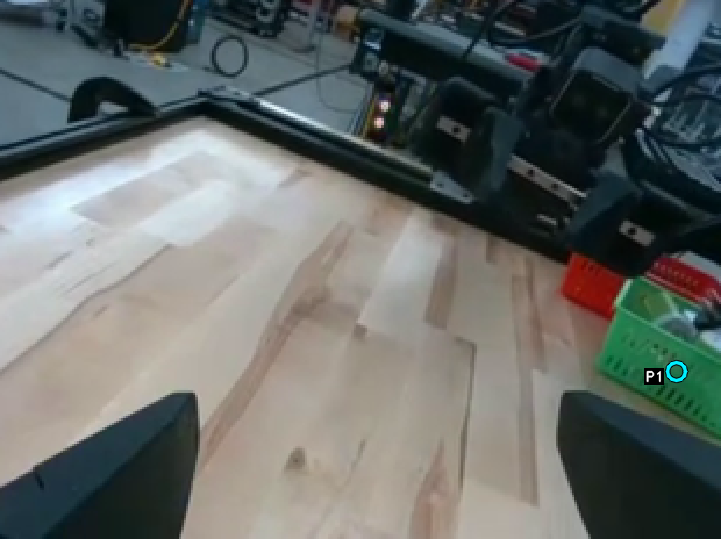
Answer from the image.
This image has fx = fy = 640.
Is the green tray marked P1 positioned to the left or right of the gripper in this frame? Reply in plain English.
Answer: The green tray marked P1? right.
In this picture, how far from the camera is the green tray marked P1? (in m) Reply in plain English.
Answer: It's 0.476 meters away.
